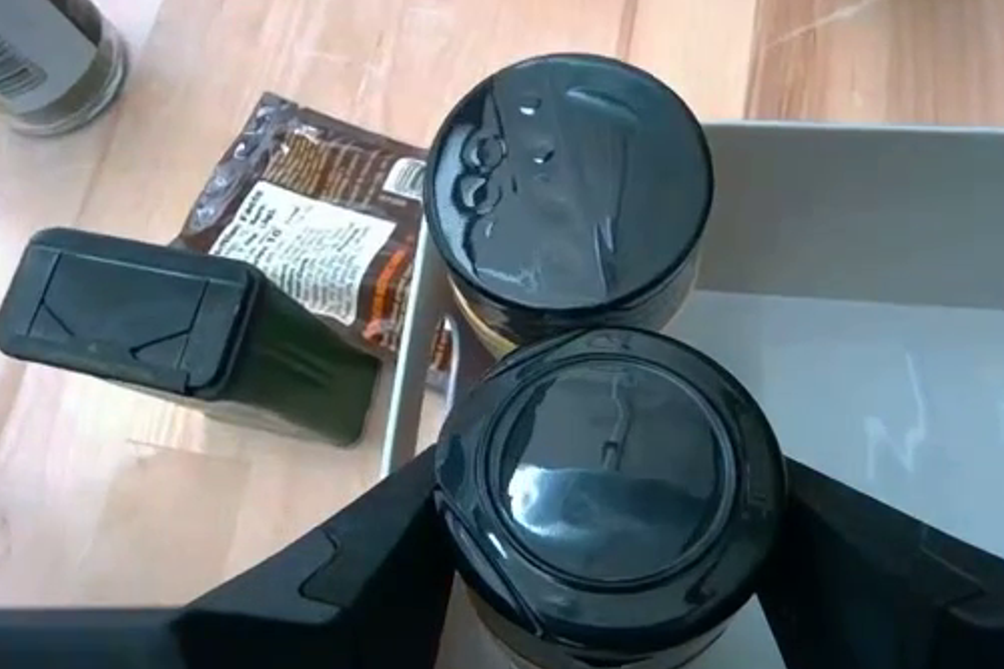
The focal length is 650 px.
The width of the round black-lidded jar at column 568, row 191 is 1.7 inches.
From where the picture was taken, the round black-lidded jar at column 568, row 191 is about 3.8 inches away.
